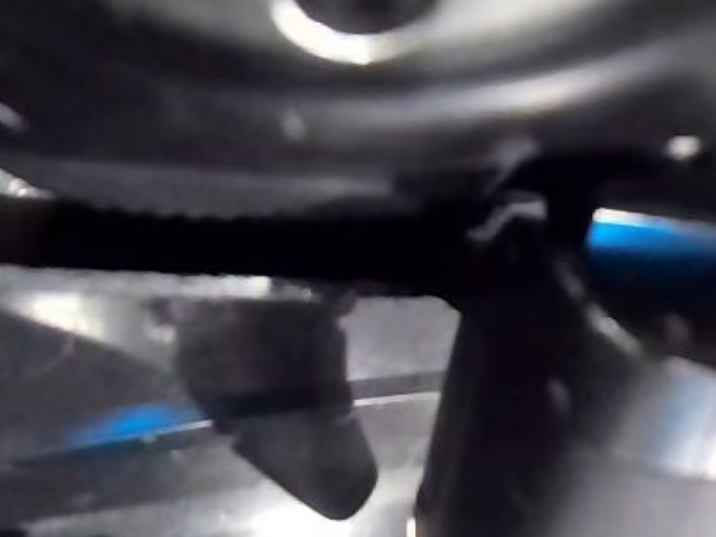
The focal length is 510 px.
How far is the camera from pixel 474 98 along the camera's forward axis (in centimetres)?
4.8

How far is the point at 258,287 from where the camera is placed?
71 mm

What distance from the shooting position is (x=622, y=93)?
0.049 metres

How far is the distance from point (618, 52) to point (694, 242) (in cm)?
1.9

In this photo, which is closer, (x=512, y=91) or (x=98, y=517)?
(x=512, y=91)

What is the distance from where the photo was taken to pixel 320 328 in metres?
0.075

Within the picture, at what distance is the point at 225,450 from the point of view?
0.079m

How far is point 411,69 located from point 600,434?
0.036 metres

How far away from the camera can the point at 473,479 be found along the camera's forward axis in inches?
2.19

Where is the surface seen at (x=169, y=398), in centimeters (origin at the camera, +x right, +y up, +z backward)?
(-2.8, -1.9, -7.3)

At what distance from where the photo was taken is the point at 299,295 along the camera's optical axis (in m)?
0.073

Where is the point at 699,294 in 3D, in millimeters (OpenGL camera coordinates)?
(32, -3, -48)

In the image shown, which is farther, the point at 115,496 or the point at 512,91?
the point at 115,496

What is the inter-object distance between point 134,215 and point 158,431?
0.032 metres

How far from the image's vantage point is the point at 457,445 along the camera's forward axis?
0.059 meters

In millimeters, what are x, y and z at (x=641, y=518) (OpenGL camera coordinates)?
(26, -23, -44)

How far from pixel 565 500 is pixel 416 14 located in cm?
4.6

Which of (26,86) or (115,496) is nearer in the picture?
(26,86)

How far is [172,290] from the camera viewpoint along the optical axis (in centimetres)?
6.7

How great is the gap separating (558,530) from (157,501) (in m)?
0.062

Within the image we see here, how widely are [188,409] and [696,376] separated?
0.064 m
